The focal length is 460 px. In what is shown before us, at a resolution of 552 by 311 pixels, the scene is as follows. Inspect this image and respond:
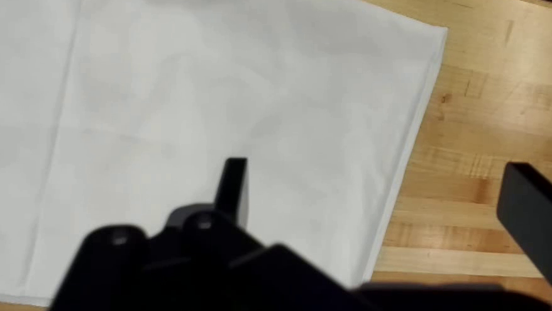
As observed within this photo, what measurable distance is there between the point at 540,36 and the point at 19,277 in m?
0.521

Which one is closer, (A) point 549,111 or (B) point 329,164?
(B) point 329,164

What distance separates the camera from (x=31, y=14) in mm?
334

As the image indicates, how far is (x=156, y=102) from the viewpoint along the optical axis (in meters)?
0.370

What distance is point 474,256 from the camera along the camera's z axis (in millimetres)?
500

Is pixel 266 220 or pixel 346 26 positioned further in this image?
pixel 266 220

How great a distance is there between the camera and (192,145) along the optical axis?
385 millimetres

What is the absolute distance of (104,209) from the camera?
0.381 meters

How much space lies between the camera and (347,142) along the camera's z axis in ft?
1.342

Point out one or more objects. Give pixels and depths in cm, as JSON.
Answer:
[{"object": "desk", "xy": [492, 66], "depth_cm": 44.1}, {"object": "white cloth", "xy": [203, 84], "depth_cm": 37.5}]

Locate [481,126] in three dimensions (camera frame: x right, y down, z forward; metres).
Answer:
(0.207, -0.029, 0.456)

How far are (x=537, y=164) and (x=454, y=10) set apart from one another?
19.9 cm

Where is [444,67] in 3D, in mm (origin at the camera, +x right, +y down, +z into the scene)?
(159, -83, 427)

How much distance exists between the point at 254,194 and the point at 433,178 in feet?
0.601

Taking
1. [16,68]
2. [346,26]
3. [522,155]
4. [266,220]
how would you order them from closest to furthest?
[16,68] < [346,26] < [266,220] < [522,155]

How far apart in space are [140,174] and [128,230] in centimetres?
27.9

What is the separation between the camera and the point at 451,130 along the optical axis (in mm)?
447

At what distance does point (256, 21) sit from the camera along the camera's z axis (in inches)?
14.60
